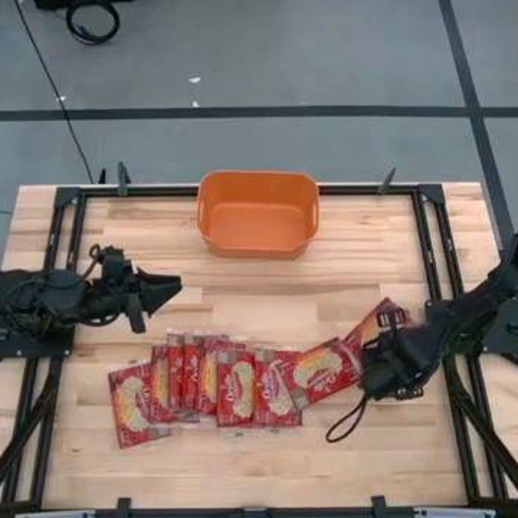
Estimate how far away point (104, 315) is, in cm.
74.9
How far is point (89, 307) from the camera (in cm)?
73.2
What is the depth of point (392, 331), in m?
0.933
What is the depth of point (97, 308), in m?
0.736
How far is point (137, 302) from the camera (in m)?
0.684
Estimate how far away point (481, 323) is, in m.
0.879
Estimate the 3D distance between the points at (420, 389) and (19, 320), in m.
0.794
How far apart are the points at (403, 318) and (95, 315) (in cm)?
59.3
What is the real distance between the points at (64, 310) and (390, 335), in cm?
63.3
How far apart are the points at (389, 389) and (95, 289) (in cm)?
53.3
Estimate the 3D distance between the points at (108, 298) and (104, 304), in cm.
1.1
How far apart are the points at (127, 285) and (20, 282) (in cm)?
16.6
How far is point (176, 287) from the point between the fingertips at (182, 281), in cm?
2.5
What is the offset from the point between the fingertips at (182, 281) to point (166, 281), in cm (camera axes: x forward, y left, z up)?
0.7, 2.9, 0.0
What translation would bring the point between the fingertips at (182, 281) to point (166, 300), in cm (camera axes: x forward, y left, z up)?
-2.7, 2.3, -3.0
